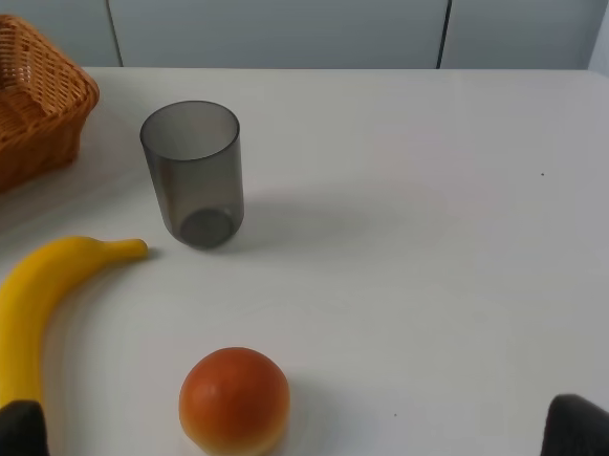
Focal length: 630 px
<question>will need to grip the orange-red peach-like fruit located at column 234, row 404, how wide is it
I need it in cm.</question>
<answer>It measures about 6.6 cm.</answer>
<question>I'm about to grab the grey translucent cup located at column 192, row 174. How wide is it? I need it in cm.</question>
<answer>Around 6.6 cm, I'd say.</answer>
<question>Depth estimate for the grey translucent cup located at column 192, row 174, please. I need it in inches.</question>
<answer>That's 17.2 in.</answer>
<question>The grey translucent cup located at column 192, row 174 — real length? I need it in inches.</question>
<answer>Around 4.4 in long.</answer>
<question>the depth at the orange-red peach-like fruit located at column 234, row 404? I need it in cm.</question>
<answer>Estimated at 34.6 cm.</answer>
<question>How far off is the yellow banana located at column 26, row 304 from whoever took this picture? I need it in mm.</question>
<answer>Roughly 410 mm.</answer>
